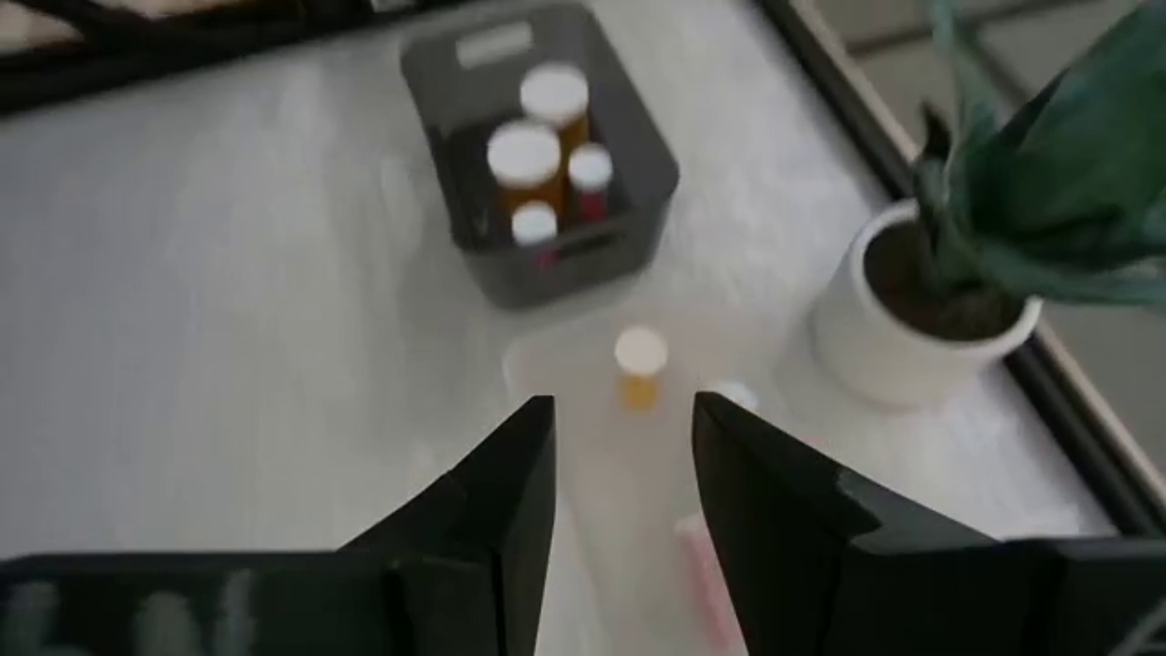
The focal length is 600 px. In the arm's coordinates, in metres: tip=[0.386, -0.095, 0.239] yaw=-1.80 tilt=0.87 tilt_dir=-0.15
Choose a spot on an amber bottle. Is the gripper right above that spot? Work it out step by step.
Amber bottle: pixel (638, 370)
Spot straight below the gripper: (641, 575)
Gap right in the image ≈ 0.002 m
Gap up in the image ≈ 0.091 m
Image right, in the arm's axes = (cos(yaw), sin(yaw)) = (cos(-1.80), sin(-1.80)) = (-0.227, -0.974)
Image up, in the arm's axes = (-sin(yaw), cos(yaw)) = (0.974, -0.227)
Move = gap right * image right + gap up * image up = 0.002 * (-0.227, -0.974) + 0.091 * (0.974, -0.227) = (0.088, -0.023) m
New position = tip + move = (0.386, -0.095) + (0.088, -0.023) = (0.474, -0.118) m
Length of the move = sqrt(0.088^2 + (-0.023)^2) = 0.091 m
Lined up (within 0.02 m)? 0.091 >= 0.02, so no
